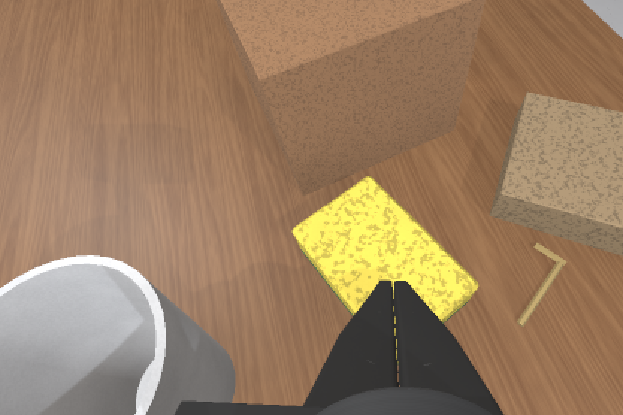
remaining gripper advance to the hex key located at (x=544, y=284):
3 centimeters
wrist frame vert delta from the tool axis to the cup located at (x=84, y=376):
down: 3 centimeters
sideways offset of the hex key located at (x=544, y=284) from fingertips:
right: 8 centimeters
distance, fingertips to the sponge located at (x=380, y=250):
3 centimeters
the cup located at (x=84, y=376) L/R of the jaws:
left
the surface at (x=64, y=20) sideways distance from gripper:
left: 31 centimeters
